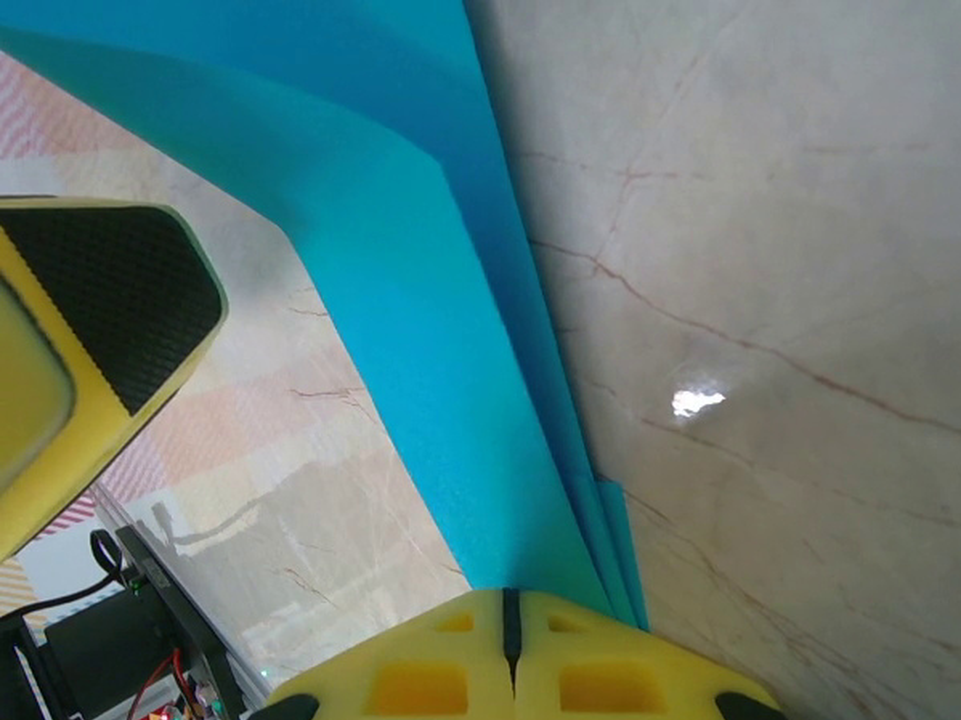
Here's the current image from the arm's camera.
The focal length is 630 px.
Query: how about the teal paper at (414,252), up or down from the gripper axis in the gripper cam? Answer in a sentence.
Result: The gripper should go up.
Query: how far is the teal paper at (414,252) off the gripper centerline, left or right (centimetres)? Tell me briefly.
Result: Maybe 1.2 cm left.
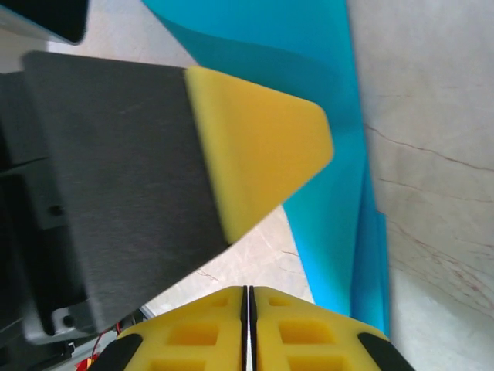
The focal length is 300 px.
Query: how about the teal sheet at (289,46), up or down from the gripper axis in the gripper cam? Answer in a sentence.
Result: The gripper should go up.
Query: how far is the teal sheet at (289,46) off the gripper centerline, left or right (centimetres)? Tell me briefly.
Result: Maybe 1.4 cm right.
